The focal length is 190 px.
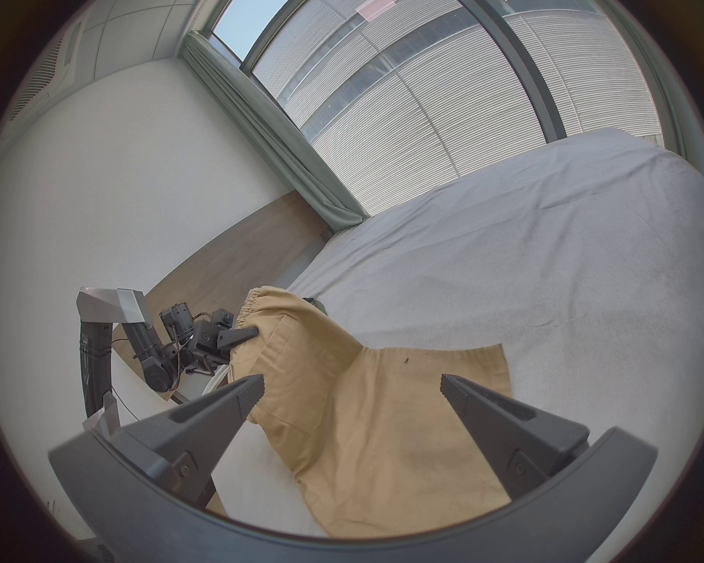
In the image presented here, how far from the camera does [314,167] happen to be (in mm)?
1152

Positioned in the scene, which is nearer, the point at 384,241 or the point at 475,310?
the point at 475,310

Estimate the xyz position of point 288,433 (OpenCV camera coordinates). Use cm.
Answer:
(-8.1, 19.6, 19.8)

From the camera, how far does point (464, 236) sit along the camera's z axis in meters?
0.428

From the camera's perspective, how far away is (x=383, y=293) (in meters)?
0.460

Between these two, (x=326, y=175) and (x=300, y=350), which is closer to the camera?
(x=300, y=350)

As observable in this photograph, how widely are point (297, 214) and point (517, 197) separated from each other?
1279mm

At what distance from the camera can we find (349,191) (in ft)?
4.065

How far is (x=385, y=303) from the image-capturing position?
424mm

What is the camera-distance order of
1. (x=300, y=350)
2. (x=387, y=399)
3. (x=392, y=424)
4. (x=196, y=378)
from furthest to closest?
1. (x=196, y=378)
2. (x=300, y=350)
3. (x=387, y=399)
4. (x=392, y=424)

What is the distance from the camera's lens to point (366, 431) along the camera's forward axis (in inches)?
7.89

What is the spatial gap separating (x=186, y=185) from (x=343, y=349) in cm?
128.2

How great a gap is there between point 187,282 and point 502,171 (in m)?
1.511

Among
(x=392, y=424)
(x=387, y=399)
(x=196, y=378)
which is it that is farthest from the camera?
(x=196, y=378)

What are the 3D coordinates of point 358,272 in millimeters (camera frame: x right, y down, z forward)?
(25, -34, 645)

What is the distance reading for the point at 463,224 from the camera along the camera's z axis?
47.1 cm

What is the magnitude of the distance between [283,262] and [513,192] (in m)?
1.179

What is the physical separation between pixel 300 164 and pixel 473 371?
1415mm

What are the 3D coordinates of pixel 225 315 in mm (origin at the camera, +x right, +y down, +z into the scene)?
(-219, 57, 291)

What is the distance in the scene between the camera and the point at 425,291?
370 mm

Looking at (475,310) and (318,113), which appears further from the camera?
(318,113)

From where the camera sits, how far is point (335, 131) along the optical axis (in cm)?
105.9

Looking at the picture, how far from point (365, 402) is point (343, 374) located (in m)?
0.072
